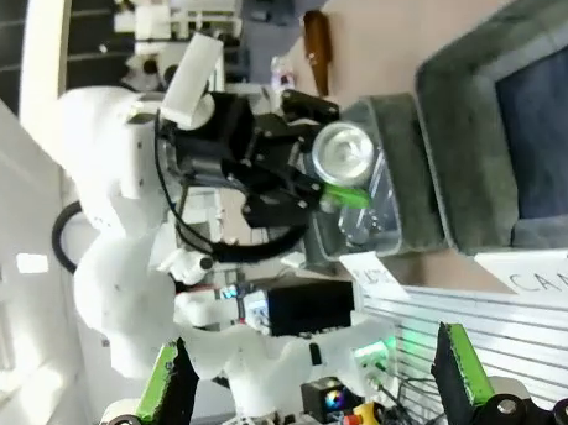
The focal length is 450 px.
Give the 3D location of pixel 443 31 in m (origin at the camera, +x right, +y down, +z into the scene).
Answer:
(0.217, -0.253, 0.563)

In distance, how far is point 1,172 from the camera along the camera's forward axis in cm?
358.0

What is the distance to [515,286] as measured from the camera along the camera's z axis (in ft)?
1.390

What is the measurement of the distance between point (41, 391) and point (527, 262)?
423.4 cm

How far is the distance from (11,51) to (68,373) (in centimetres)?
376.9

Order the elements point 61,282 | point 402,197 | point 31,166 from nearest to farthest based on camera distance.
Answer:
point 402,197, point 31,166, point 61,282

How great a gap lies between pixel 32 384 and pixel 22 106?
328.1cm

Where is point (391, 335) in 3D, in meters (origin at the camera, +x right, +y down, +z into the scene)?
(0.258, 0.294, 1.036)

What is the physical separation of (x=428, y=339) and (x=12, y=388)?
331.0cm

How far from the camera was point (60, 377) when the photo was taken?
4.129 meters

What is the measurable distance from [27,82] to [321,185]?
18.142ft

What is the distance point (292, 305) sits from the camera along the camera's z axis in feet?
6.808

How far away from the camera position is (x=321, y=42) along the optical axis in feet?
2.996

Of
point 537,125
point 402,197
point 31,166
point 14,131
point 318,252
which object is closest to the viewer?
point 537,125

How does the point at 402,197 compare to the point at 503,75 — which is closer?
the point at 503,75

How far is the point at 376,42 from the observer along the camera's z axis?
73.7cm

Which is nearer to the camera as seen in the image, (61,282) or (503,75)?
(503,75)

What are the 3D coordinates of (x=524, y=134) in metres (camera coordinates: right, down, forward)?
(0.264, -0.090, 0.447)

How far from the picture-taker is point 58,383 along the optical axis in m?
3.999

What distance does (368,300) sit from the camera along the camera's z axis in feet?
3.768

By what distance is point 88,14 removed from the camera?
4.776 m

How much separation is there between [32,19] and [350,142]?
5.556 meters

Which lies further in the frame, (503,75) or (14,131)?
(14,131)
